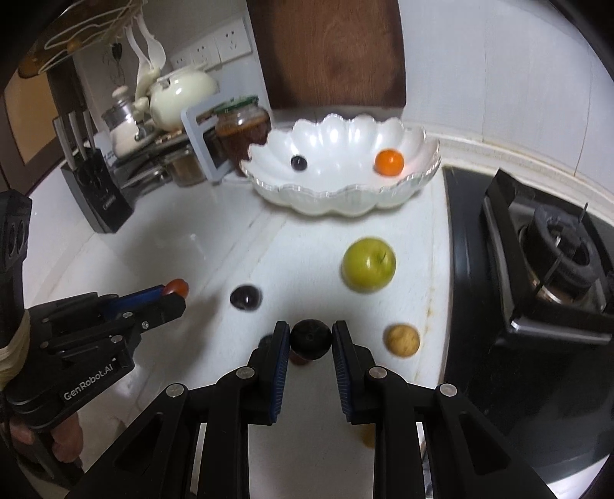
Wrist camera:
How much distance separates the camera from the round dark fruit @ <311, 338>? Give it in centimetres. Just the number.
Answer: 11.8
Estimate depth: the dark plum @ <246, 296>. Give it in centimetres. Just the number.
Answer: 21.4
Say the depth of the tan round fruit @ <401, 340>. Give it in centimetres. Just the number.
Answer: 16.0
Give an estimate of the distance between the dark plum @ <246, 296> and the surface at <245, 403>. Give it in centimetres. Just the number.
Answer: 15.3
What is the distance between the camera and the surface at <270, 364>? Give it in centimetres. Just the number.
Answer: 8.4
Which one is closer to the lens, the surface at <237, 75> or the green apple @ <368, 265>, in this image?
Answer: green apple @ <368, 265>
